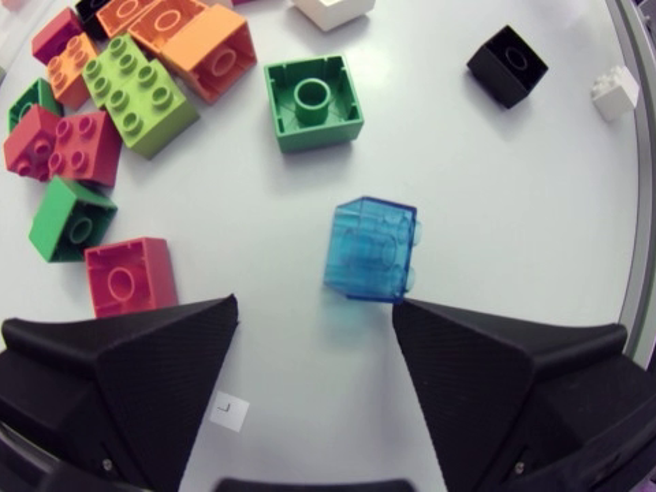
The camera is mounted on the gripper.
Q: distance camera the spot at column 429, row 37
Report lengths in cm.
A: 12.9 centimeters
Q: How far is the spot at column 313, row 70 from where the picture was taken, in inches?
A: 4.2 inches
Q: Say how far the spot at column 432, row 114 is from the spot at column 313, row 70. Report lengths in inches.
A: 2.3 inches
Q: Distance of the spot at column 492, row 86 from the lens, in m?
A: 0.122 meters
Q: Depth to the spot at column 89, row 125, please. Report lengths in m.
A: 0.100 meters
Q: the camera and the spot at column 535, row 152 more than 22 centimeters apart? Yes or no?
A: no
